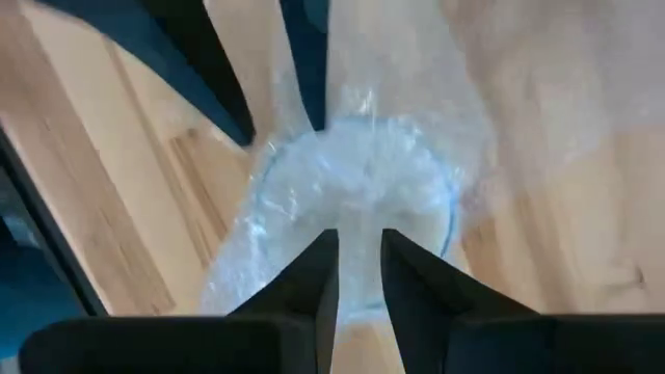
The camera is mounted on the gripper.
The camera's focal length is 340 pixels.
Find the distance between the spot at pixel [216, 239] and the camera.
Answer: 250 mm.
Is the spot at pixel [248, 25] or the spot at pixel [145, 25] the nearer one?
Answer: The spot at pixel [145, 25].
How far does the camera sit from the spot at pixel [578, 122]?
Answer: 247 mm.
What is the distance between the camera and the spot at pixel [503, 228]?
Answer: 257 mm.
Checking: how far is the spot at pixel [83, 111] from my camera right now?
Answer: 234 mm.
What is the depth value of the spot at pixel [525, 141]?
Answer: 248 mm.
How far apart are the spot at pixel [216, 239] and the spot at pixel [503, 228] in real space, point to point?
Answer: 217 mm.
